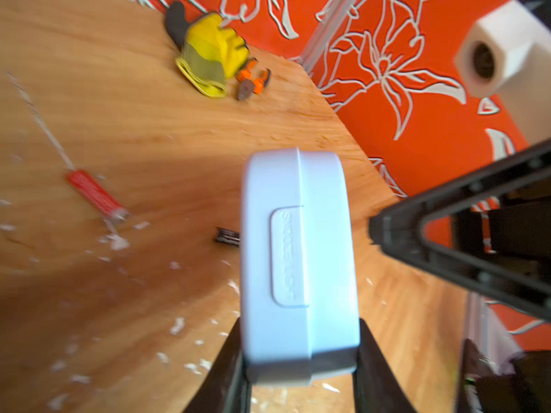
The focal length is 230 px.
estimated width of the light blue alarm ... 38 millimeters
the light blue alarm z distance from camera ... 75 millimeters
